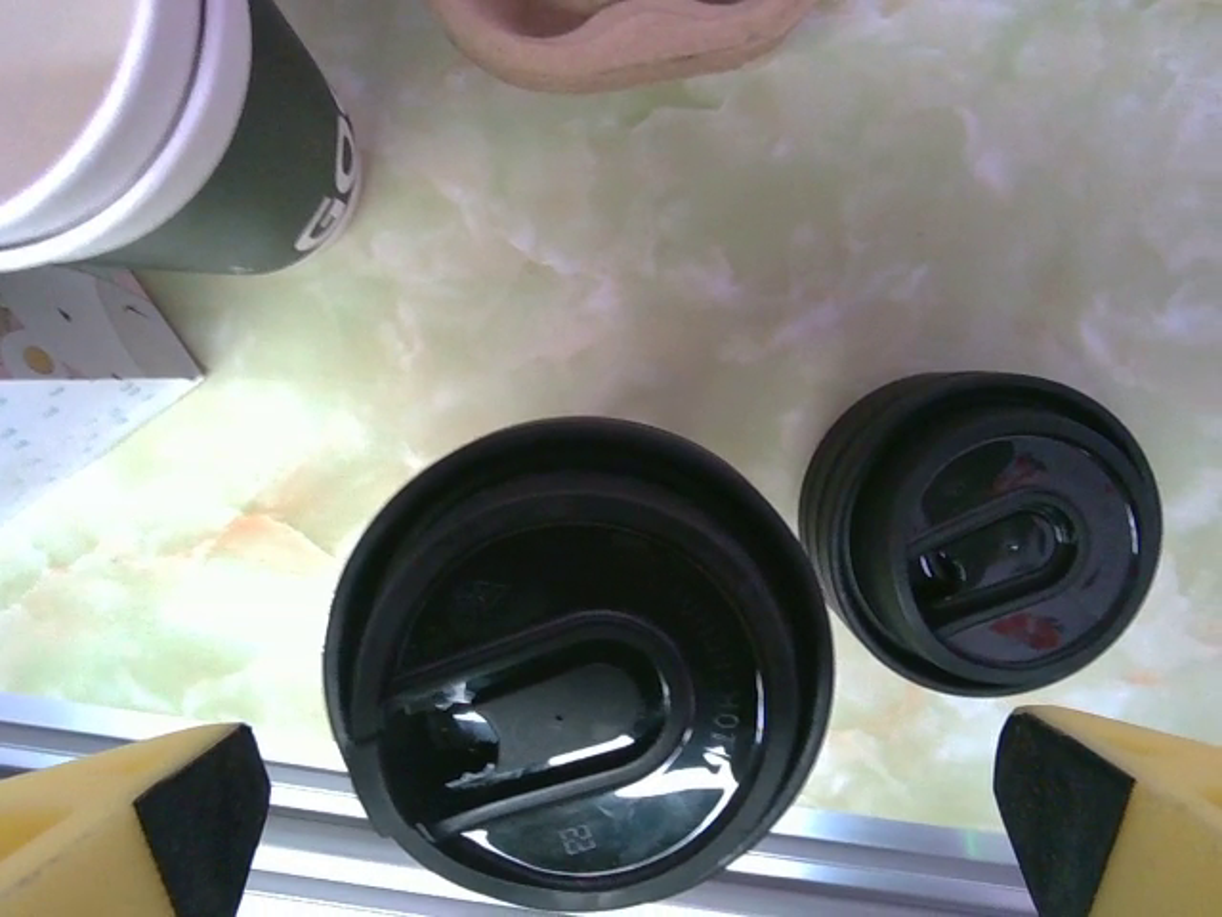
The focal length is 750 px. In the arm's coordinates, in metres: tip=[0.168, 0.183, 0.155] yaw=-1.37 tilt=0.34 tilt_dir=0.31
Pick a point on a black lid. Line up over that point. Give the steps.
Black lid: pixel (579, 715)
Spot straight below the gripper: (634, 680)
Error right in the image: about -0.009 m
Error up in the image: about -0.005 m
Image right, in the arm's axes = (cos(yaw), sin(yaw)) = (cos(-1.37), sin(-1.37)) = (0.199, -0.980)
Image up, in the arm's axes = (-sin(yaw), cos(yaw)) = (0.980, 0.199)
Move = error right * image right + error up * image up = -0.009 * (0.199, -0.980) + (-0.005) * (0.980, 0.199) = (-0.007, 0.008) m
Goal = tip + move = (0.168, 0.183) + (-0.007, 0.008) = (0.161, 0.191) m
Distance to move = sqrt((-0.007)^2 + 0.008^2) = 0.011 m
Lined up to begin with (within 0.02 m)? 0.011 < 0.02, so yes
